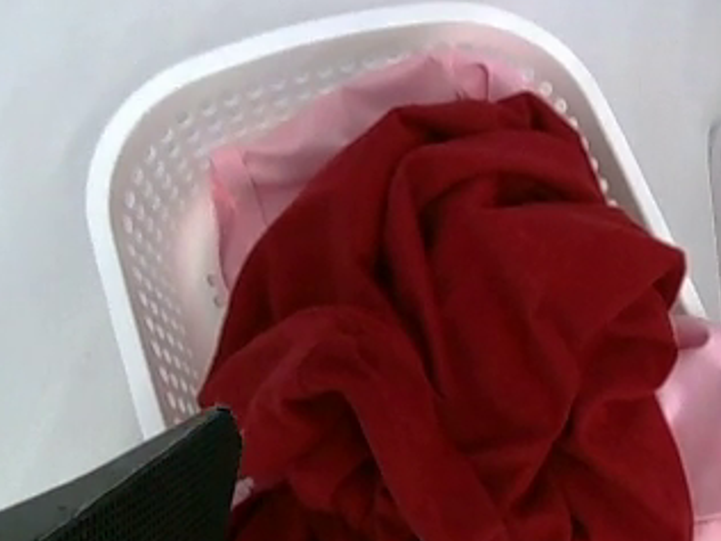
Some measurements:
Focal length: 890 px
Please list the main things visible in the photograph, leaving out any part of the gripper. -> Basket, red fabric, pink fabric, pale surface
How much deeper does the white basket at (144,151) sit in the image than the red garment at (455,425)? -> around 76 millimetres
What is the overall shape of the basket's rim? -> Rectangular with rounded corners
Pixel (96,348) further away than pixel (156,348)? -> yes
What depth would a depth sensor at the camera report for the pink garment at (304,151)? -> around 464 millimetres
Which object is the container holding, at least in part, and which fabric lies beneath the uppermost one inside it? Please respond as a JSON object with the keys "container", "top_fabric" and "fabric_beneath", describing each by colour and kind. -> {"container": "white basket", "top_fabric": "red cloth", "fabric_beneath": "pink cloth"}
